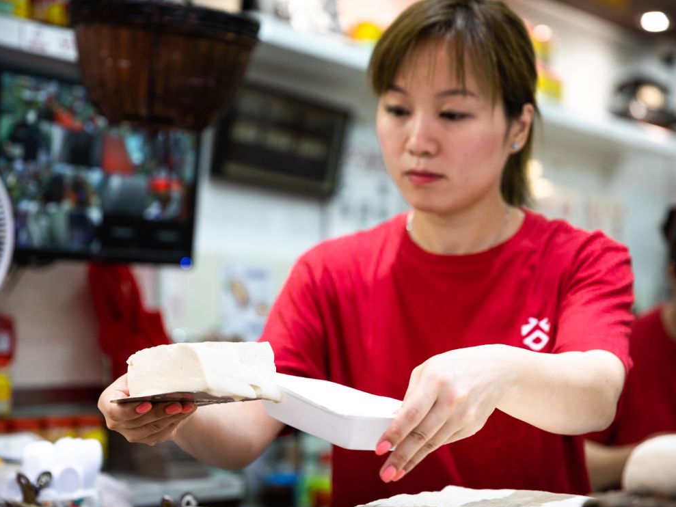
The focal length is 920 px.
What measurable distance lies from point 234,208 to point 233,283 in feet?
0.86

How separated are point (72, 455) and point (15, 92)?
1.29 meters

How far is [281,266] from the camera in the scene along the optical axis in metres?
3.27

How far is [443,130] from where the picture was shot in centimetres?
147

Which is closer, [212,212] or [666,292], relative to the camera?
[212,212]

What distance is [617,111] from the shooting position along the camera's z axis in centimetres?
472

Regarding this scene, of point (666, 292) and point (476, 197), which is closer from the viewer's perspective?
point (476, 197)

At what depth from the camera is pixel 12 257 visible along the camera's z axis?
239 cm

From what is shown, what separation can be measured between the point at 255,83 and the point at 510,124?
1.70 meters

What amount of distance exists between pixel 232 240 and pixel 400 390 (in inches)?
68.8

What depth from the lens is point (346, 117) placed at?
134 inches

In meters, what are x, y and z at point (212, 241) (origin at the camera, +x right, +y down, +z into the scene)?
(-0.42, -0.04, 3.10)

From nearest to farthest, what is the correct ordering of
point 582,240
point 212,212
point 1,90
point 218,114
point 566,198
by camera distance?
point 582,240, point 218,114, point 1,90, point 212,212, point 566,198

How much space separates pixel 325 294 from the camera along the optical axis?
1561 millimetres

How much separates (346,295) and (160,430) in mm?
490

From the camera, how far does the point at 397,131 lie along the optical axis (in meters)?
1.49

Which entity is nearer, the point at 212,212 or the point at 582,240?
the point at 582,240

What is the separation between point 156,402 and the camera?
1083mm

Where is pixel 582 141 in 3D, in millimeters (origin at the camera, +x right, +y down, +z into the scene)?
(1188, -546, 4453)

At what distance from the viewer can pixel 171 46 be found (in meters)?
1.76

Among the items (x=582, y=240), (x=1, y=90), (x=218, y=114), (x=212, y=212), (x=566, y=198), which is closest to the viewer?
(x=582, y=240)

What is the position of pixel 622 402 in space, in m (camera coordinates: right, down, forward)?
(0.43, 0.22, 1.38)

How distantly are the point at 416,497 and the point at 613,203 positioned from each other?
12.8 feet
